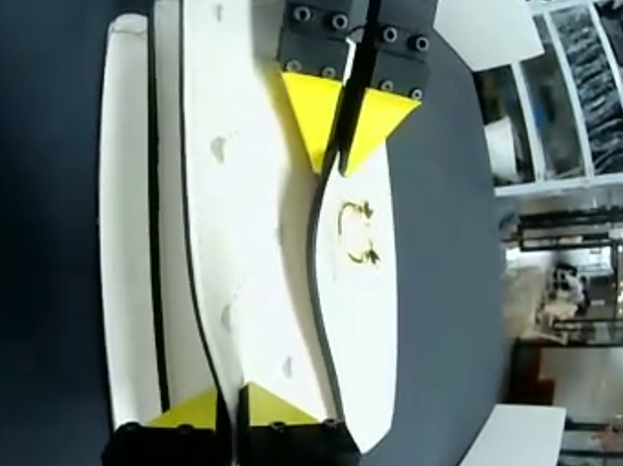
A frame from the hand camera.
(1) the depth at the surface at (6, 216)?
Solution: That's 0.096 m.
(2) How much distance separates the camera from the surface at (42, 260)?
Solution: I'd say 0.106 m.
(3) How far is the surface at (404, 251) away from the bag near (238, 207)?
Solution: Roughly 0.216 m in a straight line.
(4) depth of the bag near (238, 207)
Solution: Its depth is about 0.114 m.
(5) Given 0.3 m, is the surface at (461, 137) nearer the camera than that?
Solution: Nope.
